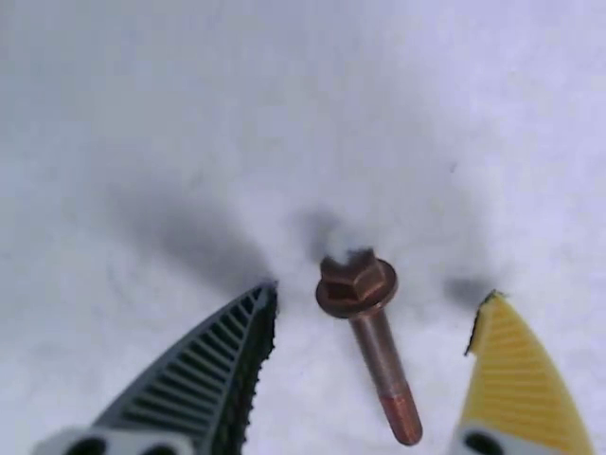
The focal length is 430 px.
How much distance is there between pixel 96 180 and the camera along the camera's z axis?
0.310 ft

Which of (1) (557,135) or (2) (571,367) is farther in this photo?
(2) (571,367)

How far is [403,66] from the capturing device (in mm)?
82

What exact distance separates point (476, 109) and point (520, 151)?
0.046 feet

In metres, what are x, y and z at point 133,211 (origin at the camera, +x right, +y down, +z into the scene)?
(-0.037, -0.003, 0.098)

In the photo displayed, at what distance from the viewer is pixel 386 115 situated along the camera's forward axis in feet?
0.283

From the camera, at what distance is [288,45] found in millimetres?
80

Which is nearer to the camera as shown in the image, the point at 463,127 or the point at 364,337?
the point at 463,127

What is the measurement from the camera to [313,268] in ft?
0.343

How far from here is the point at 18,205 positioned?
0.319ft

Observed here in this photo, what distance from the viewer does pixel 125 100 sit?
0.086 m

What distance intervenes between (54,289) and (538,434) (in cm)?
11.3

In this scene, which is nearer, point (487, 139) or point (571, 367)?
point (487, 139)

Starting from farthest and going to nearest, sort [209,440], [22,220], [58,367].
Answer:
[58,367]
[22,220]
[209,440]

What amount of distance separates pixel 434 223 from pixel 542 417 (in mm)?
44

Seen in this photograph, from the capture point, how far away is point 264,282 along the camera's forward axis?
10.7cm

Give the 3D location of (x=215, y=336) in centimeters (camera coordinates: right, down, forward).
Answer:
(-1.8, 2.6, 9.8)

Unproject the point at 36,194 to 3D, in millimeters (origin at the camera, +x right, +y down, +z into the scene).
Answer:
(-58, -6, 96)

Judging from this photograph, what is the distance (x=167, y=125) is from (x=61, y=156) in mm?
25

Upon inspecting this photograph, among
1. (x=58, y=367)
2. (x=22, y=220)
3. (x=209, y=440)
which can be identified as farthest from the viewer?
(x=58, y=367)

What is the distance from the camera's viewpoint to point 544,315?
111mm

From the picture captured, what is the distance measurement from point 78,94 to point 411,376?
0.111m
